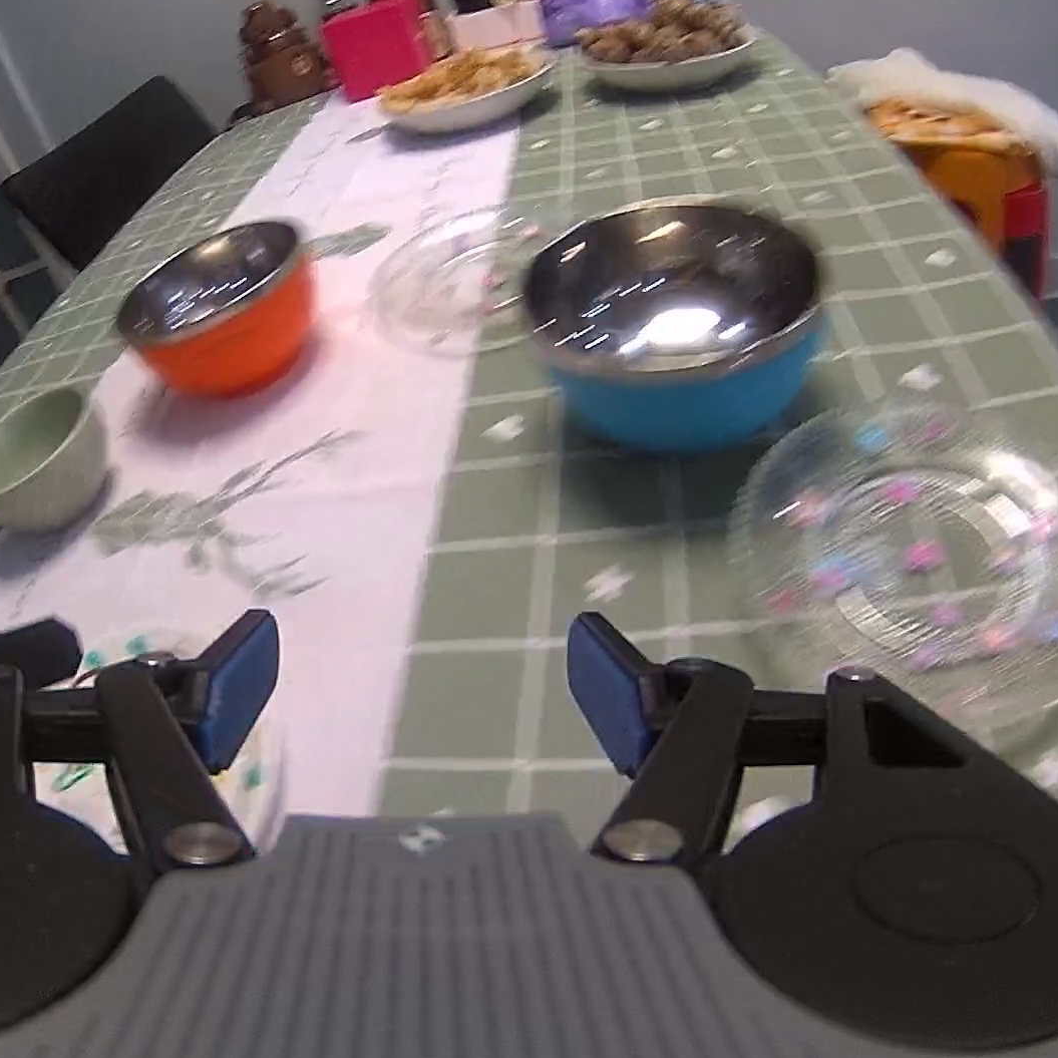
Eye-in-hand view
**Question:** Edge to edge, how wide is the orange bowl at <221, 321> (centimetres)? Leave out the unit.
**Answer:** 10.8

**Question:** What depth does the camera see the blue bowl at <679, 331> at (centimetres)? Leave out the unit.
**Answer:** 30.8

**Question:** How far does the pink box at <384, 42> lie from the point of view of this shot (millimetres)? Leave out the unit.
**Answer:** 882

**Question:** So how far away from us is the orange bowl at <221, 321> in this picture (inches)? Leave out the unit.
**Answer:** 15.1

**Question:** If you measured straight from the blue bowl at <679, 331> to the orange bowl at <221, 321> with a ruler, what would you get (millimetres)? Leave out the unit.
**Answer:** 231

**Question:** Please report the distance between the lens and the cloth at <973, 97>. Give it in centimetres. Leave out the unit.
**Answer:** 73.0

